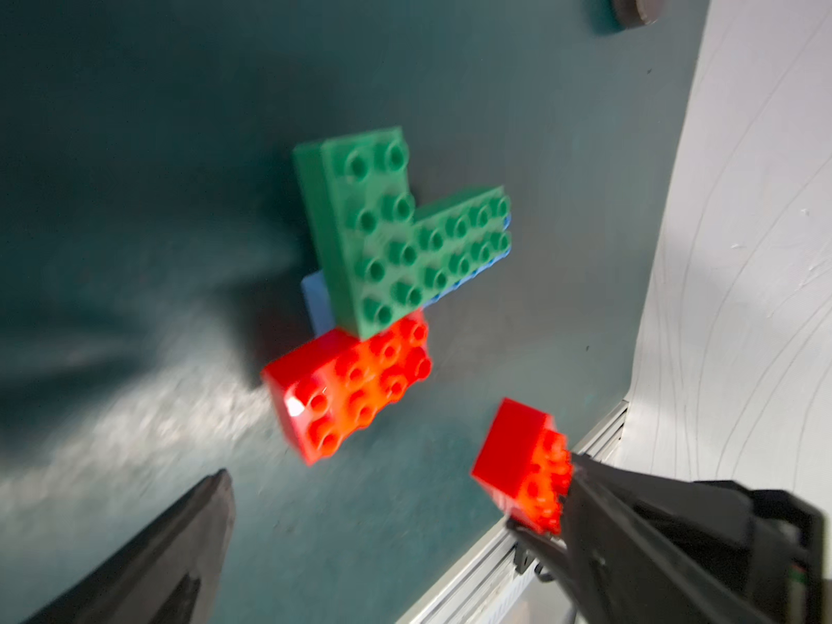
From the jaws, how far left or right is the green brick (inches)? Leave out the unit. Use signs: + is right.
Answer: -0.1
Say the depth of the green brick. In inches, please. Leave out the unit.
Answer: 4.7
